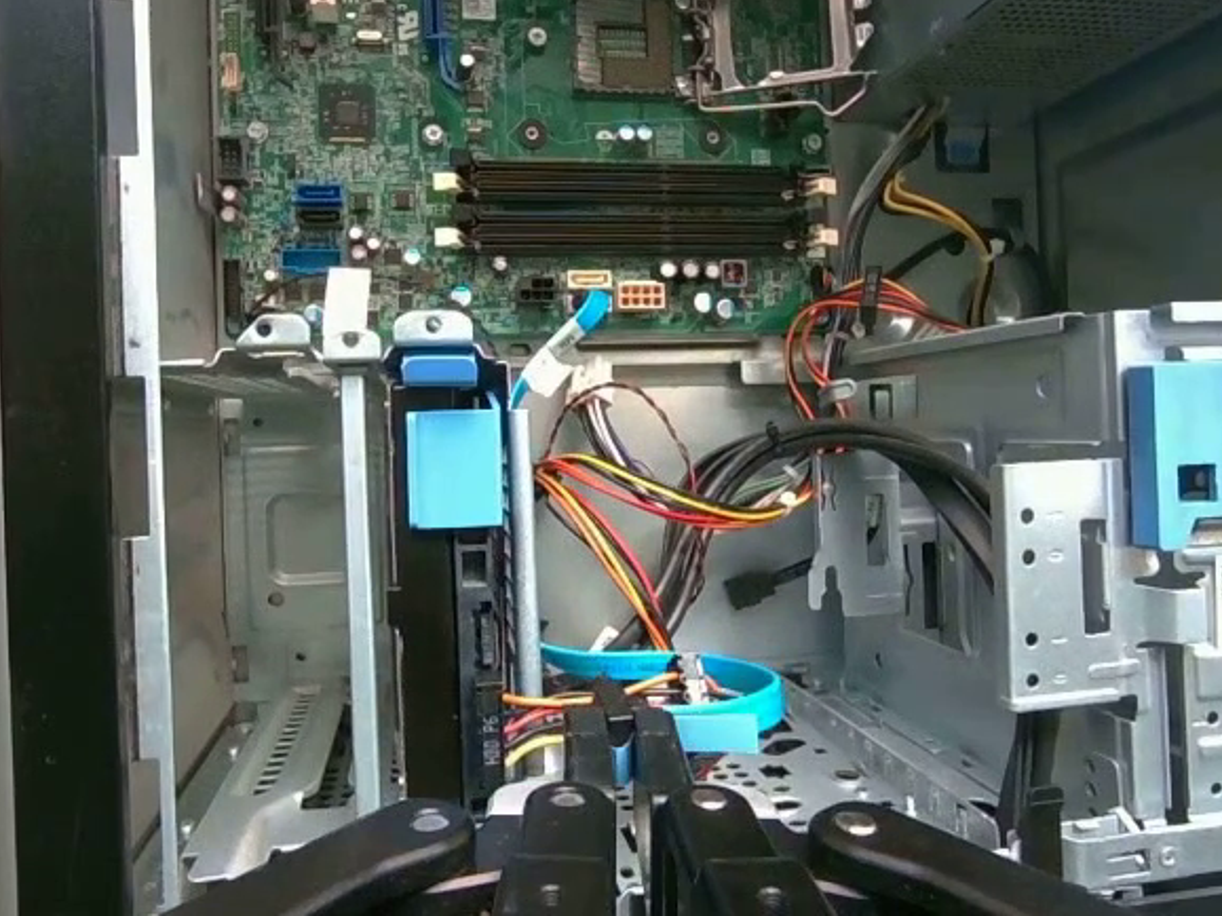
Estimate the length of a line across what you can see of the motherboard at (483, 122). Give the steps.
Real size ≈ 24.0 cm
Edge pixels: (218, 122), (824, 122)
Size in the image = 824 − 218 = 606 px
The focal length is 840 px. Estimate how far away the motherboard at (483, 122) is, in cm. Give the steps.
Distance = focal length × real size ÷ size in the image = 840 × 24.0 ÷ 606 = 33.3 cm
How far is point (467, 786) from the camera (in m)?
0.185
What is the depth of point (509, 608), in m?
0.195
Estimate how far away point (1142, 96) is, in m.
0.313
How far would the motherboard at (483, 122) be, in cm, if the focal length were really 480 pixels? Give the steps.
Distance = focal length × real size ÷ size in the image = 480 × 24.0 ÷ 606 = 19.0 cm
